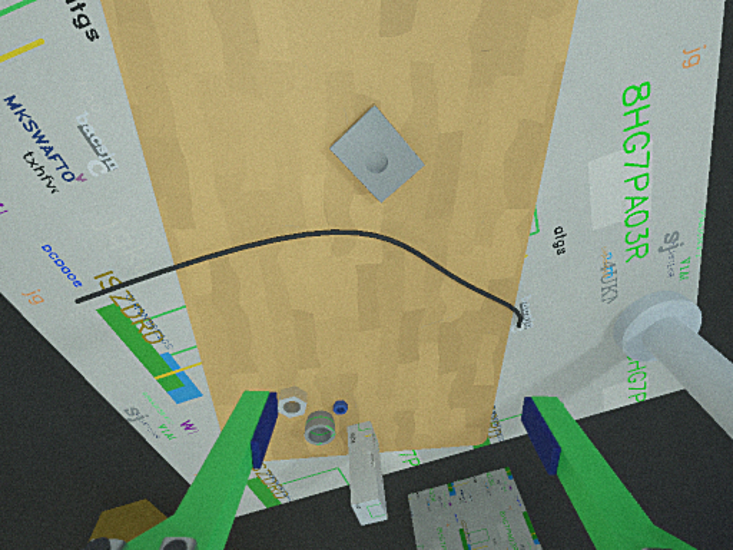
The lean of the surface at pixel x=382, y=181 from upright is 89°.
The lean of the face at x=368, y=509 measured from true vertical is 88°.
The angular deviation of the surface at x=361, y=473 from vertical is 0°.
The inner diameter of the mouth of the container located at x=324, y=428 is 3 cm.
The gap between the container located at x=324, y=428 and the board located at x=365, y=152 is 28 cm.
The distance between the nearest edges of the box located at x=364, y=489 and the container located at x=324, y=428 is 2 cm.
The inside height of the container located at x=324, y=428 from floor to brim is 2 cm.
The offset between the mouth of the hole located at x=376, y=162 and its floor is 1 cm.
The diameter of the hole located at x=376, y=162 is 2 cm.
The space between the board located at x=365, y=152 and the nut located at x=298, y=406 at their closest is 25 cm.
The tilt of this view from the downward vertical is 31°.
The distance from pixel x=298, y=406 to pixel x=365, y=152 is 31 cm.
